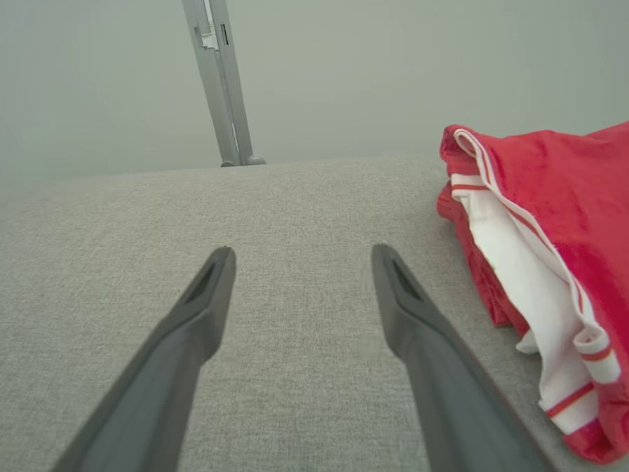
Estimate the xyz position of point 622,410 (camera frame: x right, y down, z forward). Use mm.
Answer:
(126, 72, 146)

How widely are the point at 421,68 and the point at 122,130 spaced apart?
633 mm

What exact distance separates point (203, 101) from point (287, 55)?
195mm

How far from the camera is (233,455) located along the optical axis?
6.55 inches

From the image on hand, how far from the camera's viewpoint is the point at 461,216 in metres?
0.240

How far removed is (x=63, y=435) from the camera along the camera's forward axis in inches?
6.86

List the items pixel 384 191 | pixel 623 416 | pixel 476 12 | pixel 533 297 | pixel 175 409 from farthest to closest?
pixel 476 12, pixel 384 191, pixel 533 297, pixel 623 416, pixel 175 409

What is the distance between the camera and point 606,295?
6.84 inches

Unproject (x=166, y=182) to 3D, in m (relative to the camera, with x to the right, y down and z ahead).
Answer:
(-0.181, -0.065, 0.414)

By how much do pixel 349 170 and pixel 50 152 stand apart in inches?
29.21

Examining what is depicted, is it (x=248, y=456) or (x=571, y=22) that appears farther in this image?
(x=571, y=22)

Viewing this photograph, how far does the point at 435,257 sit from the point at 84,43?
0.747 meters

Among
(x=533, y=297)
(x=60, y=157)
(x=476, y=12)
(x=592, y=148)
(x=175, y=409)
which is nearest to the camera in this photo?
(x=175, y=409)

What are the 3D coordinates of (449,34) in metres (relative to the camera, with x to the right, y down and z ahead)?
(0.247, -0.369, 0.636)

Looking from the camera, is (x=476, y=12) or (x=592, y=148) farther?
(x=476, y=12)

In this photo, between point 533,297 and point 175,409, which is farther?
point 533,297

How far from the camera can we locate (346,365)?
19.8 cm

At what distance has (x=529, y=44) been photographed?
64.8cm

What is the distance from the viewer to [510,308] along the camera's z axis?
19.9 centimetres

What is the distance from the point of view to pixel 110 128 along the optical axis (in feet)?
2.364

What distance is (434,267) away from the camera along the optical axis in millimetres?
255

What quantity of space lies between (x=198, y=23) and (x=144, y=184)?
0.387m

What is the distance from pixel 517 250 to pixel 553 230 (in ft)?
0.079
